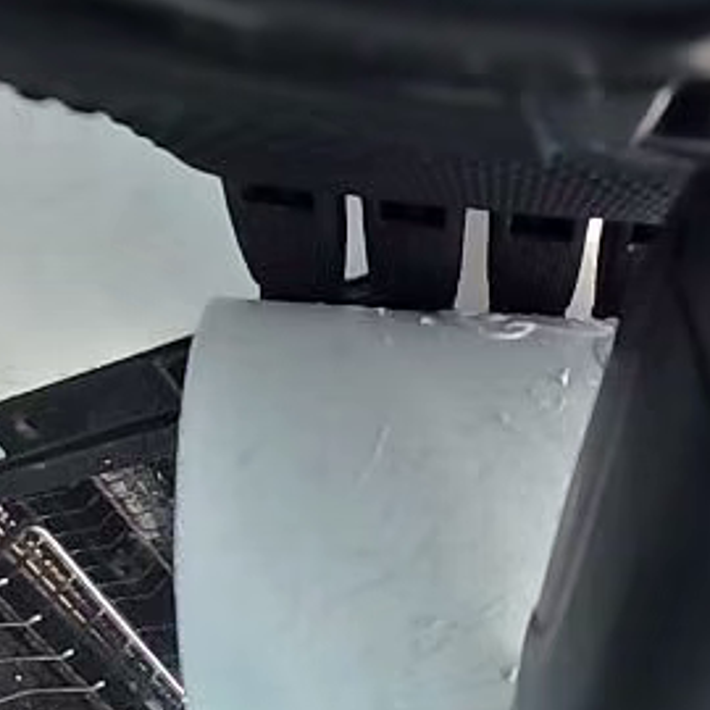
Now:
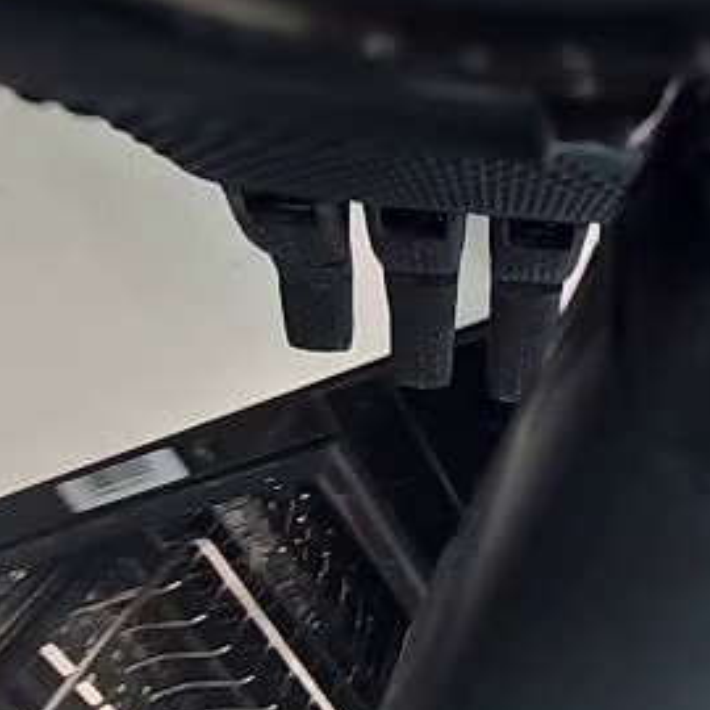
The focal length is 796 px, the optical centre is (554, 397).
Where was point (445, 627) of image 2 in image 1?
on the gripper
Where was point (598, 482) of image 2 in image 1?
on the gripper
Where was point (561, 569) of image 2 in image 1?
on the gripper
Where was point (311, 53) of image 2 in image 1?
on the gripper
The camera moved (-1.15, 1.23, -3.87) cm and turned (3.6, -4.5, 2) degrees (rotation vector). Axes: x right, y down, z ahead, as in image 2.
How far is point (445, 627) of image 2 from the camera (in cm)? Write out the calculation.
Match in image 1: it moves with the camera, so can't triangulate
Depth by eye ~ 7.8 cm
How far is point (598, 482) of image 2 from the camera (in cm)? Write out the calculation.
Match in image 1: it moves with the camera, so can't triangulate
Depth by eye ~ 6.1 cm
